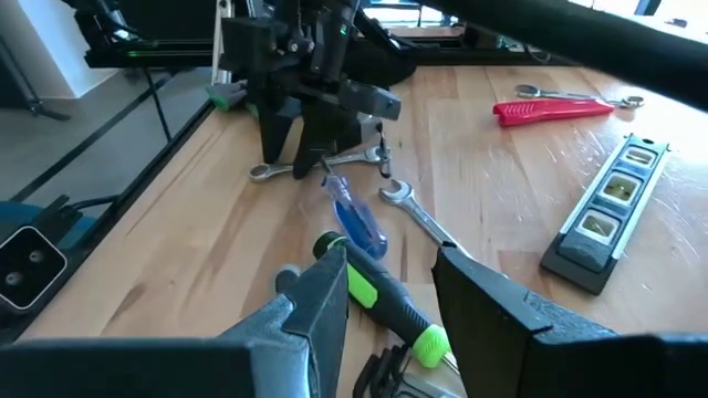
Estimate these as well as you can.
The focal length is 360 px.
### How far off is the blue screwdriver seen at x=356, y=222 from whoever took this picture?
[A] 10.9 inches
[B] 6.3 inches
A

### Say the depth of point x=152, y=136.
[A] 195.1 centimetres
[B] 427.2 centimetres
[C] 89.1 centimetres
A

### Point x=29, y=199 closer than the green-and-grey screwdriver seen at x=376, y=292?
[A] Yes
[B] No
B

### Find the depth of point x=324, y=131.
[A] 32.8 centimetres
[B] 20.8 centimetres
A

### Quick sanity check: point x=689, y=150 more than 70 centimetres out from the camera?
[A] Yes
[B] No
B

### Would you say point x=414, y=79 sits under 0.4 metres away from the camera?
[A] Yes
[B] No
B

